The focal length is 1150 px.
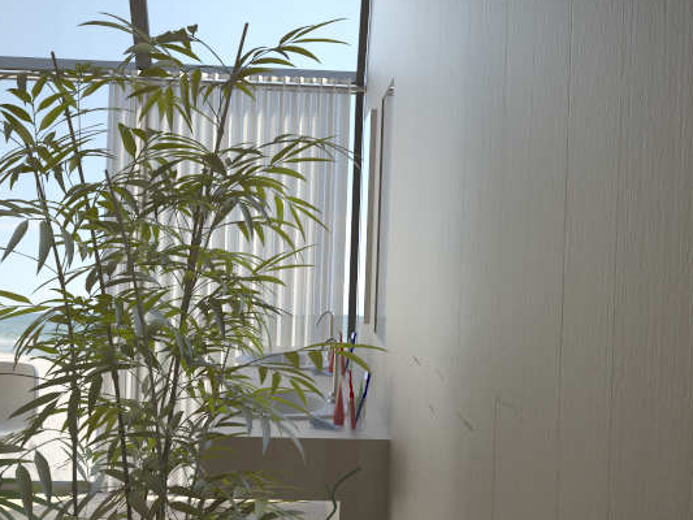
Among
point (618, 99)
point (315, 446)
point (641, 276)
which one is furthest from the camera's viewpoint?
point (315, 446)

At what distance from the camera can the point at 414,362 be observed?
2572mm

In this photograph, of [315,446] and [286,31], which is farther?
[286,31]

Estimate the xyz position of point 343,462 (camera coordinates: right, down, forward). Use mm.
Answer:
(-6, 567, 3262)

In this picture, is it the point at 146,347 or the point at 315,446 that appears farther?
the point at 315,446

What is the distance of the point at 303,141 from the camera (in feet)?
7.00

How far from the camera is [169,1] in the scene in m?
16.0

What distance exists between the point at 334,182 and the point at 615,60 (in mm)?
4885

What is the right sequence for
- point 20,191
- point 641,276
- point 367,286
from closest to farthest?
point 641,276 → point 367,286 → point 20,191

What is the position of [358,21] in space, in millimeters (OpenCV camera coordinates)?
(164, -3308, 15845)

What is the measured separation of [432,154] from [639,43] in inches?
58.6

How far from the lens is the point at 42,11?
51.6ft

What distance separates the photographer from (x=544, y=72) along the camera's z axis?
117 centimetres

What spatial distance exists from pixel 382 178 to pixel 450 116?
2087mm

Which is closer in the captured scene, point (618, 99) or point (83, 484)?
point (618, 99)

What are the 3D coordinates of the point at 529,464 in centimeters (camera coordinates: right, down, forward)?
(19, 21, 119)

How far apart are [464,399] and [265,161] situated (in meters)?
4.09

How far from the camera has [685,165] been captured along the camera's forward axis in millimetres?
711

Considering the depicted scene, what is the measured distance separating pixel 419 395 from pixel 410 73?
927mm

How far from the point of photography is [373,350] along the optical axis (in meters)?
4.24

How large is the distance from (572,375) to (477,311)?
0.60m

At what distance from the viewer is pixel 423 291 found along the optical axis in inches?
94.9

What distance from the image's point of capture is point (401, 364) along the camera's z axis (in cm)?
294
